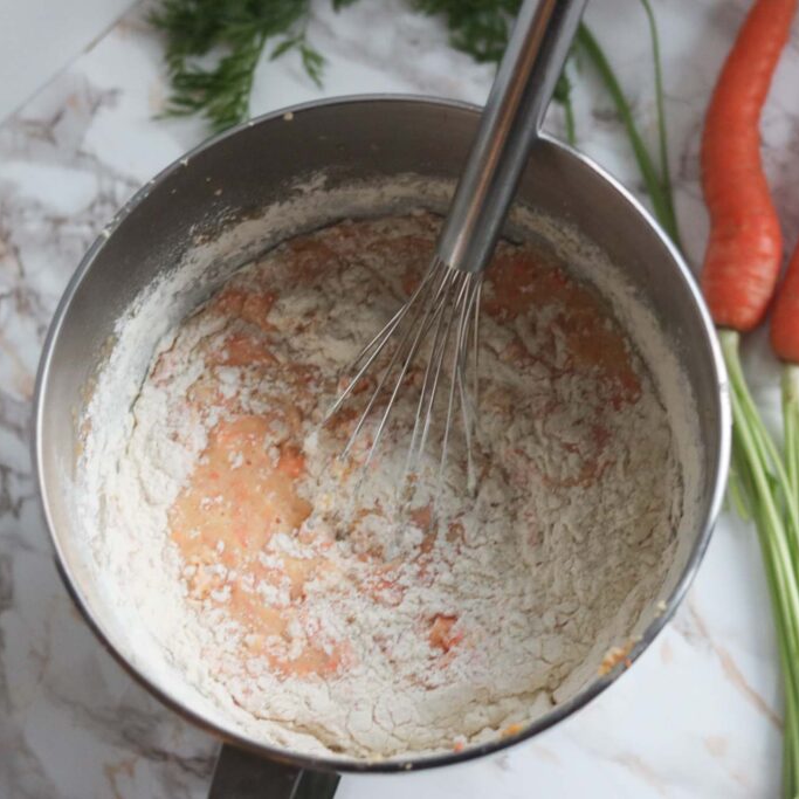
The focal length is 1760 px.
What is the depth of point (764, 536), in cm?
63.6
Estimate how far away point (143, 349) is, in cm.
60.0
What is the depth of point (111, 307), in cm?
58.0
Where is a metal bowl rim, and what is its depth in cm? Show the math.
Position in the image: (420, 759)
Edge pixels: (46, 343), (693, 572)
Size in the image = sqrt((693 - 46)^2 + (572 - 343)^2) = 686 px
Physical size: about 20.5 cm
Depth = focal length * physical size / size in the image = 1760 * 20.5 / 686 = 52.6 cm
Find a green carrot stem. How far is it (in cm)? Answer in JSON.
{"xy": [784, 583], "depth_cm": 62.3}
